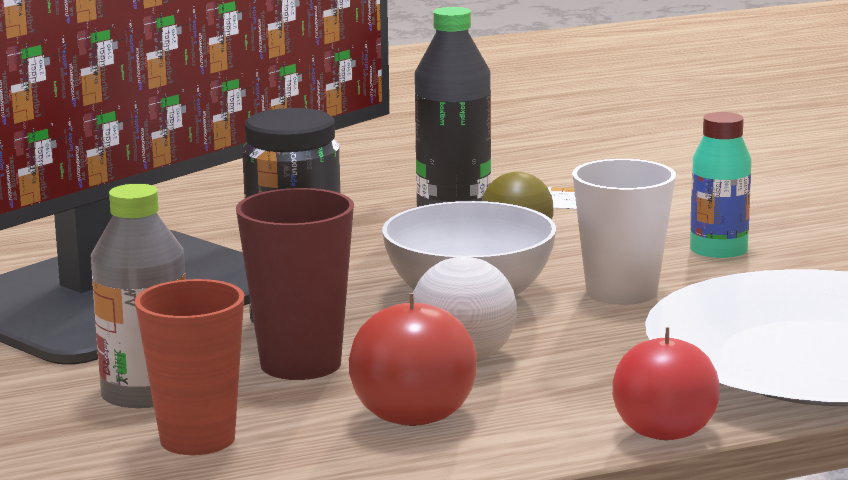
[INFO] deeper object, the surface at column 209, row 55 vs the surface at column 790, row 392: The surface at column 209, row 55
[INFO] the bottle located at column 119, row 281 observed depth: 1.2 m
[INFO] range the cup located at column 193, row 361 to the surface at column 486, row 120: 0.5 m
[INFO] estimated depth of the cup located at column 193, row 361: 1.2 m
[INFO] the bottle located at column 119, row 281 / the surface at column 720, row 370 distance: 0.4 m
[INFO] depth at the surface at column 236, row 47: 1.5 m
